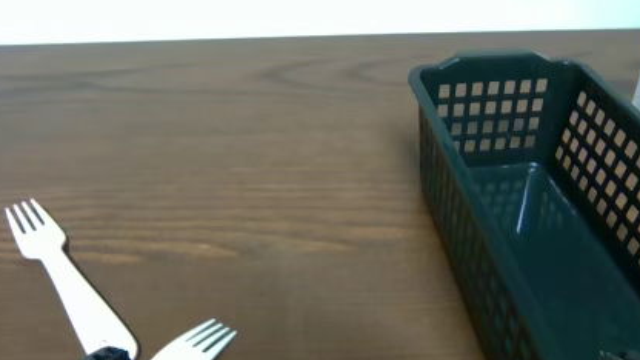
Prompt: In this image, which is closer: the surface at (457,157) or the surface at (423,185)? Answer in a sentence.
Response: Pretty sure it's the surface at (457,157).

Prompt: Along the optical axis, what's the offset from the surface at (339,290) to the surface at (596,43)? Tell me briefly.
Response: Just about 26.3 cm.

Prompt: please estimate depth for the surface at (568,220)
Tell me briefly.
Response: Estimated at 33.2 cm.

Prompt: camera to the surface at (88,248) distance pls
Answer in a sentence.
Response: Its depth is about 33.5 cm.

